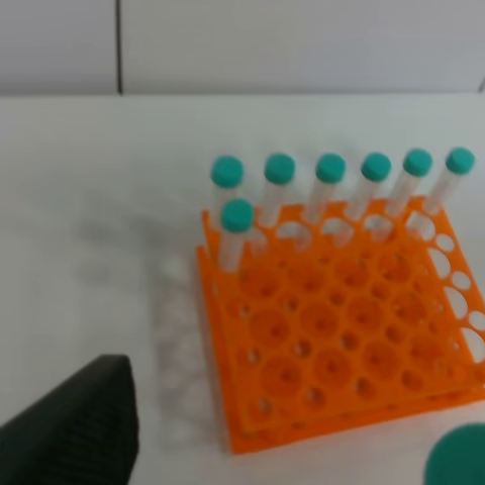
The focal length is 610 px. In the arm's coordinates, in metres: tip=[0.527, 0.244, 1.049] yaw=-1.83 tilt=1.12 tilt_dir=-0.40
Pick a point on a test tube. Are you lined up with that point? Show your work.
Test tube: at (236, 214)
Going straight down, the gripper lands: below the image
Offset right in the image ≈ -0.011 m
Offset up in the image ≈ 0.209 m
Image right, in the arm's axes = (cos(yaw), sin(yaw)) = (cos(-1.83), sin(-1.83)) = (-0.256, -0.967)
Image up, in the arm's axes = (-sin(yaw), cos(yaw)) = (0.967, -0.256)
Move = offset right × image right + offset up × image up = -0.011 × (-0.256, -0.967) + 0.209 × (0.967, -0.256) = (0.205, -0.043) m
Goal = tip + move = (0.527, 0.244) + (0.205, -0.043) = (0.732, 0.201) m
Distance to move = √(0.205² + (-0.043)²) = 0.209 m
Lined up (within 0.02 m)? 0.209 ≥ 0.02, so no
